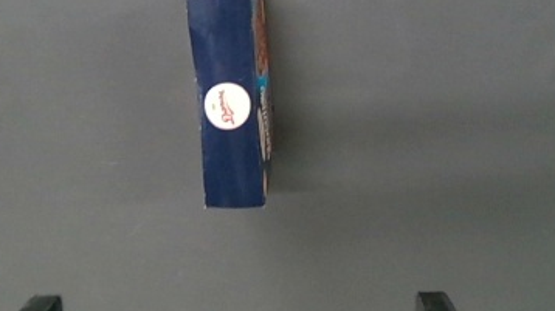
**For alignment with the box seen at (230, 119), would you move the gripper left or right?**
Left

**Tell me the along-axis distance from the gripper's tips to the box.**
Approximately 0.239 m

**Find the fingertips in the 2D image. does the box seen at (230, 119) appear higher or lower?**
Higher

